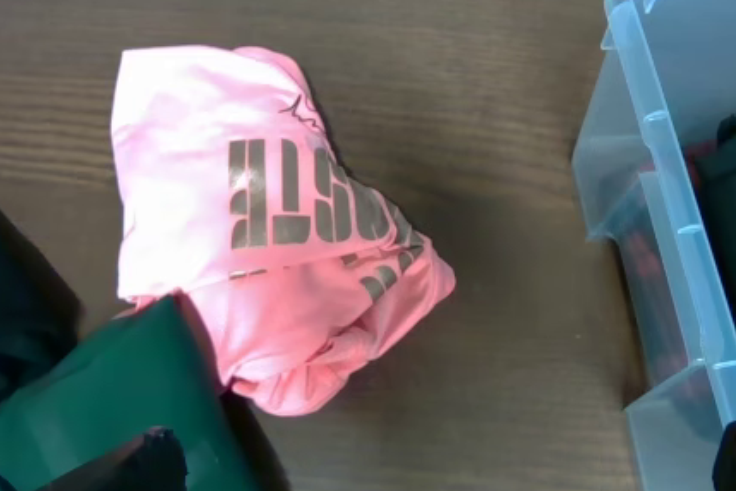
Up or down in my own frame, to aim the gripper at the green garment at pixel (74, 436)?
down
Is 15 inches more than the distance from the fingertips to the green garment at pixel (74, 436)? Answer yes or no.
yes
